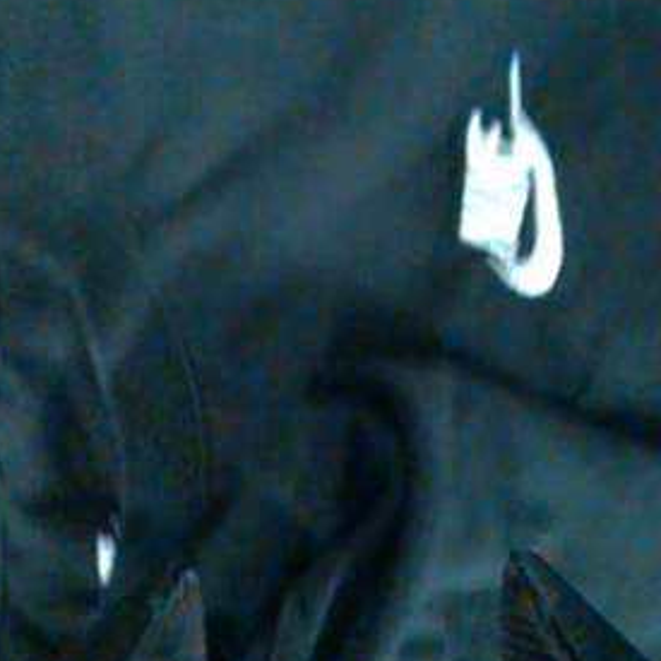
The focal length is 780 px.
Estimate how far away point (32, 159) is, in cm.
16.6
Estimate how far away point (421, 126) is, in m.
0.178
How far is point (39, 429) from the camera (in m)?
0.164
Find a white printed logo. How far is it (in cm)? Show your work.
Pixel: (508, 181)
Opposite edges: (510, 68), (510, 287)
Span in pixels = 287 - 68 = 219 px
Actual span ~ 5.1 cm
Distance from the camera = focal length * actual span / span in pixels = 780 * 5.1 / 219 = 18.2 cm
